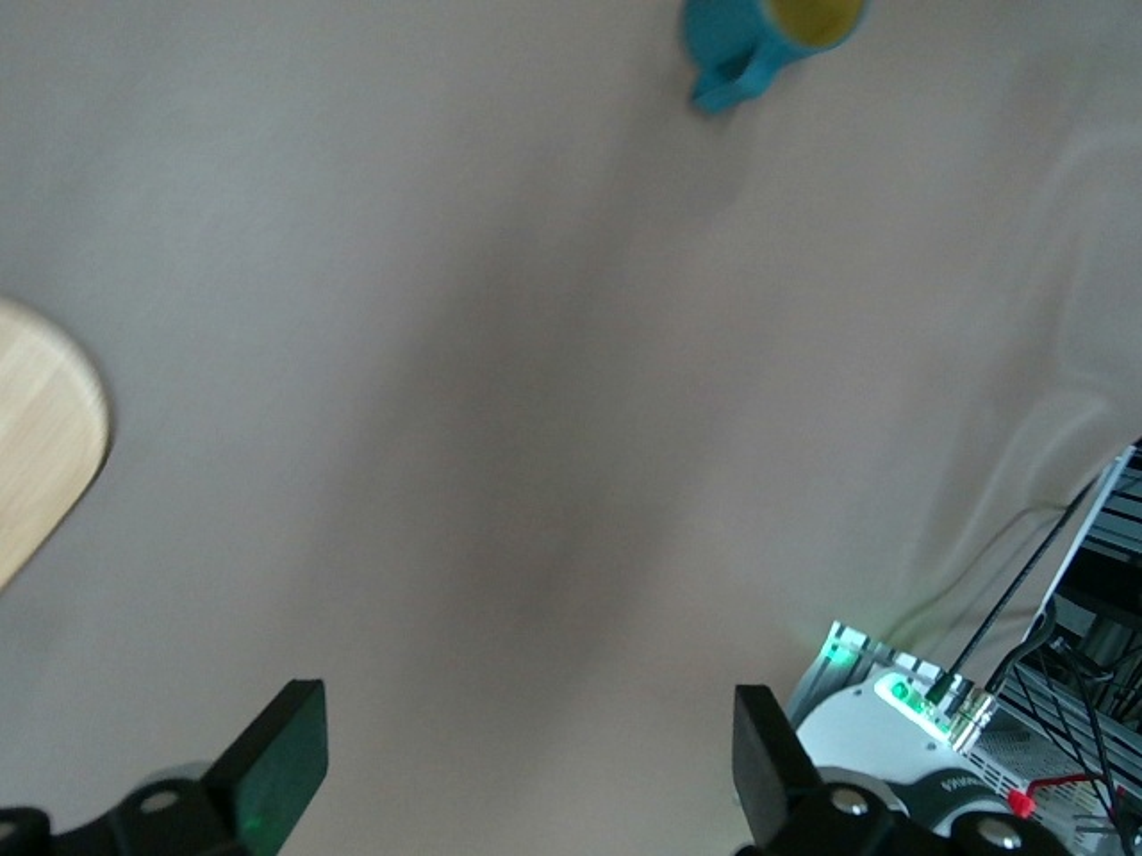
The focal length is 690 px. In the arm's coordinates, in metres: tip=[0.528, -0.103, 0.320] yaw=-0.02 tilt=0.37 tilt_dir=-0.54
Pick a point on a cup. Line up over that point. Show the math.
Cup: pixel (739, 40)
Spot straight below the gripper: (405, 409)
Error right in the image ≈ 0.214 m
Error up in the image ≈ 0.224 m
Image right, in the arm's axes = (cos(yaw), sin(yaw)) = (cos(-0.02), sin(-0.02)) = (1.000, -0.020)
Image up, in the arm's axes = (-sin(yaw), cos(yaw)) = (0.020, 1.000)
Move = error right × image right + error up × image up = 0.214 × (1.000, -0.020) + 0.224 × (0.020, 1.000) = (0.218, 0.220) m
New position = tip + move = (0.528, -0.103) + (0.218, 0.220) = (0.746, 0.117) m
Length of the move = √(0.218² + 0.220²) = 0.310 m
Lined up before moving (within 0.02 m)? 0.310 ≥ 0.02, so no
